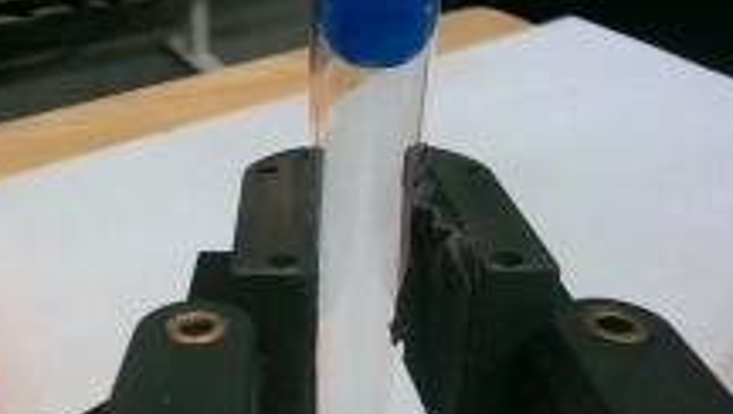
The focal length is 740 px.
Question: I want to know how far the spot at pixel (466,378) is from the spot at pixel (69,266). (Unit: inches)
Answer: 11.4 inches

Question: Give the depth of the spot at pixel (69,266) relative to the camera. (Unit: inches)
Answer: 13.0 inches

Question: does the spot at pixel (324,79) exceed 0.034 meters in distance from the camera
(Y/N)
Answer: Y

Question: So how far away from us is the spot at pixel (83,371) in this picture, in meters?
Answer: 0.281 meters

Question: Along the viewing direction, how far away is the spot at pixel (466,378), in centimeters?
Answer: 8.1 centimeters

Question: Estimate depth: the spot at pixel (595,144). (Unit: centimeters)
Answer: 48.0 centimeters

